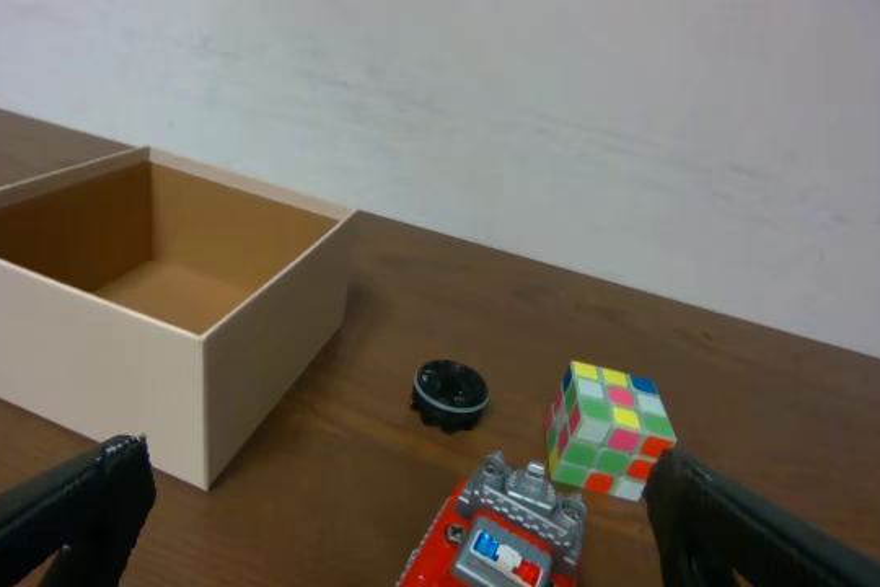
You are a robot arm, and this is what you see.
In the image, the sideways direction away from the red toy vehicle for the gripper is left.
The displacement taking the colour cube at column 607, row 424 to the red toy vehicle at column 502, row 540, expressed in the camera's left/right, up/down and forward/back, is 7.8 cm left, 2.3 cm down and 9.0 cm back.
